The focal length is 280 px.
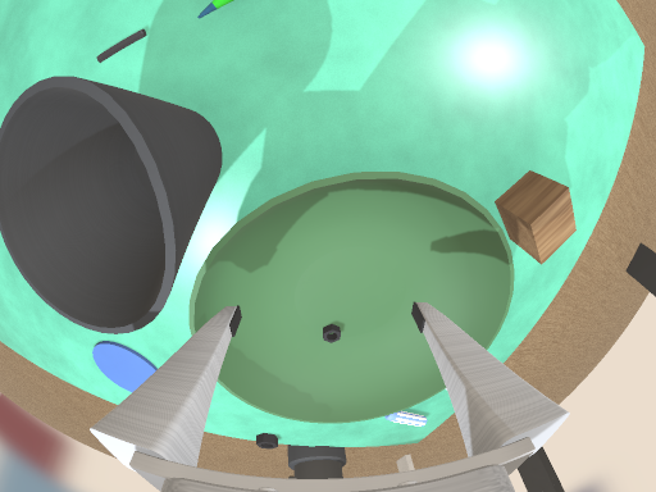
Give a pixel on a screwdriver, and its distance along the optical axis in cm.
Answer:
[408,418], 28.5 cm

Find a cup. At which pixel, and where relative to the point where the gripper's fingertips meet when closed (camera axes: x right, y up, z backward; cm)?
(103,197), offset (-11.5, 5.9, 3.5)

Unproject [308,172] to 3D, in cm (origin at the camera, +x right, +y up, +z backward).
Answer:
(-1.1, 4.2, -15.3)

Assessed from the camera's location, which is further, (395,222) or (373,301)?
(373,301)

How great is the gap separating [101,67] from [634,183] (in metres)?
2.483

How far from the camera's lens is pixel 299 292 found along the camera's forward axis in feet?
0.610

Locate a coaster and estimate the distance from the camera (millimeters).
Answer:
(122, 364), 213 millimeters

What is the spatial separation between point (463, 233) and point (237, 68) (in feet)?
0.514

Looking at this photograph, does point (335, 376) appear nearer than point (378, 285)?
No

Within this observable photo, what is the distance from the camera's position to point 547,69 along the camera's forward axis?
126 millimetres

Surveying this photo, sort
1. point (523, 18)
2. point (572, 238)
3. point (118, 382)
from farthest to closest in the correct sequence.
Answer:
point (118, 382)
point (572, 238)
point (523, 18)

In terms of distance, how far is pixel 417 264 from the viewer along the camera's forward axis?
18.3cm

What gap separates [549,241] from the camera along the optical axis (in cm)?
14.5

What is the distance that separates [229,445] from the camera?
1.848 metres

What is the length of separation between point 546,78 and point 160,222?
0.269 meters

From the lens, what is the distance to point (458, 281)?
0.178 metres

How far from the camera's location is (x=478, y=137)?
150mm

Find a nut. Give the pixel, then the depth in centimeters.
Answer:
(331, 336), 20.5 centimeters

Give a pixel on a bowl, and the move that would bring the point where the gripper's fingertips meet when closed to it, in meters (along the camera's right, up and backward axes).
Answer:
[354, 287], offset (0.018, 0.006, -0.045)

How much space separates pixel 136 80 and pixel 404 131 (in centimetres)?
16.0

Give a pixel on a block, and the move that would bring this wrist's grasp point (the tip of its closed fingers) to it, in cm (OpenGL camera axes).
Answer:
[537,214], offset (12.9, 5.4, 0.7)

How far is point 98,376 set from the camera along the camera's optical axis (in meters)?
0.229

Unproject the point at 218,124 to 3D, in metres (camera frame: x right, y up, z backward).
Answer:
(-0.060, 0.066, -0.134)
